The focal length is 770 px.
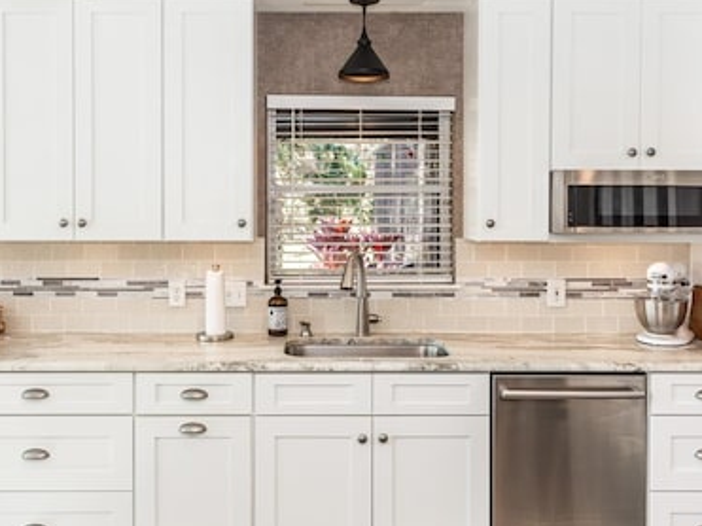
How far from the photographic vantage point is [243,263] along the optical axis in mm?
3525

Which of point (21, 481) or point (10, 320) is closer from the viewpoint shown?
point (21, 481)

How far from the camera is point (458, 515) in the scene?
3.01m

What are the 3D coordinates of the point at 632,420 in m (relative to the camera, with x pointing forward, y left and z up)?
(3.01, -1.06, -0.59)

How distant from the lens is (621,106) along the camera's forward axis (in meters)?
3.20

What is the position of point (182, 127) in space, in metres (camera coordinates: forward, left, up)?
(3.13, 0.70, 0.56)

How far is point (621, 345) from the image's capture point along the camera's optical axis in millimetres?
3341

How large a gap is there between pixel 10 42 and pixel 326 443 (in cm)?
207

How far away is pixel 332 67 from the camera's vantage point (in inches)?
138

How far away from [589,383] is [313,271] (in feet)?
4.29

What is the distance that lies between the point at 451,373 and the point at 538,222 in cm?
76

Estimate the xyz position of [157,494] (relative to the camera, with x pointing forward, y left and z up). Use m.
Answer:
(2.94, 0.73, -0.87)

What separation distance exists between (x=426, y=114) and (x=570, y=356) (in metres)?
1.28

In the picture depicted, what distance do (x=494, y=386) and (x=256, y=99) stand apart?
5.44 ft

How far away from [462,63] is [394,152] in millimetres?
520

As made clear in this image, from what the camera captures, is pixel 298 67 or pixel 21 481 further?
pixel 298 67

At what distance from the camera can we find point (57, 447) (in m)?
2.90

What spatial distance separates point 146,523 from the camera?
2942 mm

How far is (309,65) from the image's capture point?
3.51m

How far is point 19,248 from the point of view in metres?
3.47
